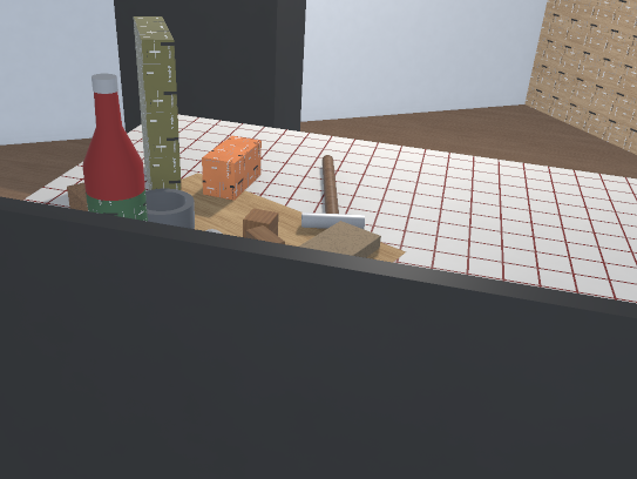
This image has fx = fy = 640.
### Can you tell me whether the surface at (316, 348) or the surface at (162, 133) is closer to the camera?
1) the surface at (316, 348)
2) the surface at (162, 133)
1

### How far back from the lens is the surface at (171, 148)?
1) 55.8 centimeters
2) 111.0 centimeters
2

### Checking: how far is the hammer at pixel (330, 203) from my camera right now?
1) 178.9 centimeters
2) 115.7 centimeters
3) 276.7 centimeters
2

